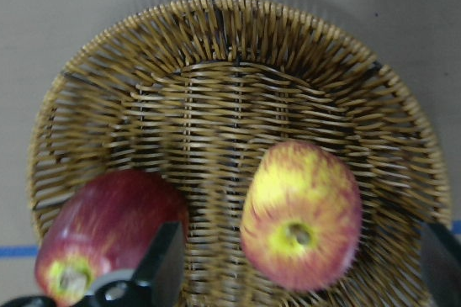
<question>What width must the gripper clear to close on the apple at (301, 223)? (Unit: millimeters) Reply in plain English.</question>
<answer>The estimated width of the apple at (301, 223) is 66 millimeters.</answer>
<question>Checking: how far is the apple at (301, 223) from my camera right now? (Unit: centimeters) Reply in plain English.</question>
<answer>In this image, the depth of the apple at (301, 223) is roughly 20.7 centimeters.</answer>
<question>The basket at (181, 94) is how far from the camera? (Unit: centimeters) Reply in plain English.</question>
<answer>The estimated depth of the basket at (181, 94) from the camera is 26.7 centimeters.</answer>
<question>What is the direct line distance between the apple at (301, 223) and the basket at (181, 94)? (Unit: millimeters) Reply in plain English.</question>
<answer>The distance separating the apple at (301, 223) and the basket at (181, 94) is roughly 119 millimeters.</answer>
